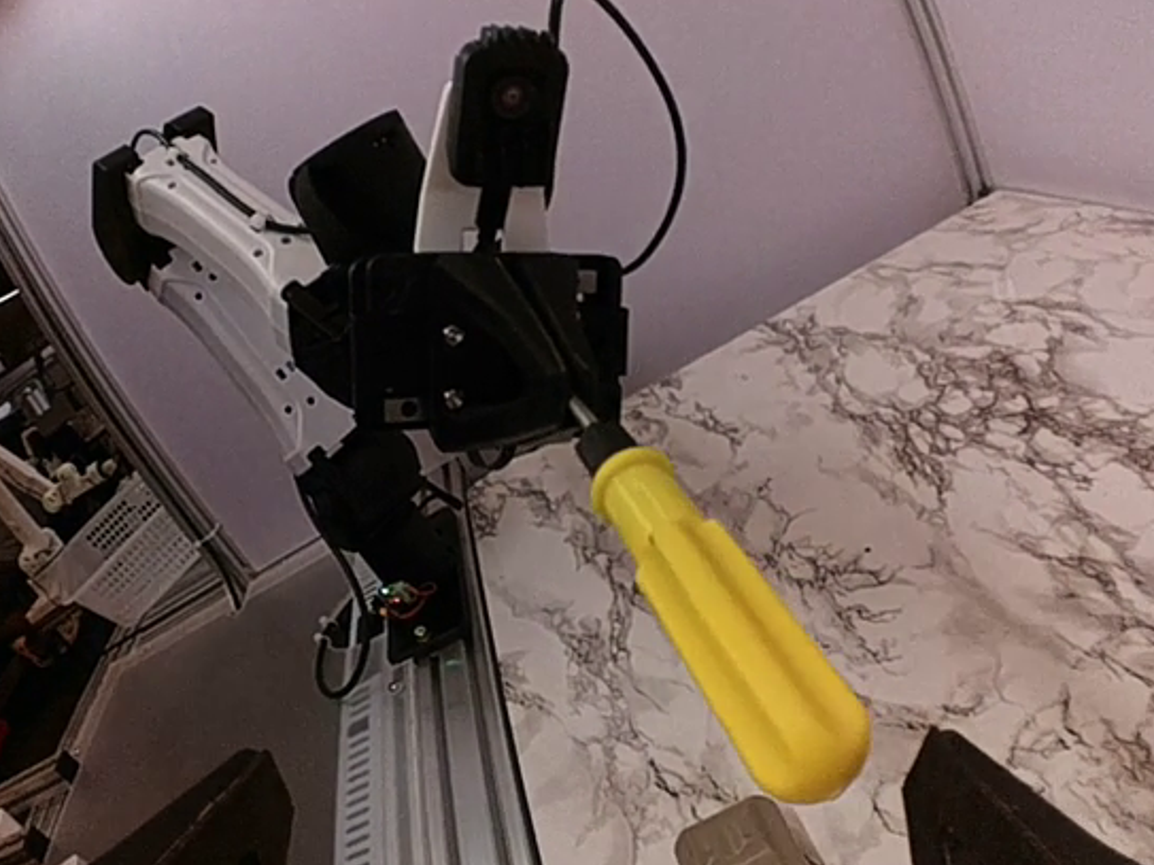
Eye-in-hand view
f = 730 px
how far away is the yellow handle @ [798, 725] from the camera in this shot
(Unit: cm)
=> 9.2 centimeters
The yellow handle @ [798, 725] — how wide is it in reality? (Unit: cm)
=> 1.8 centimeters
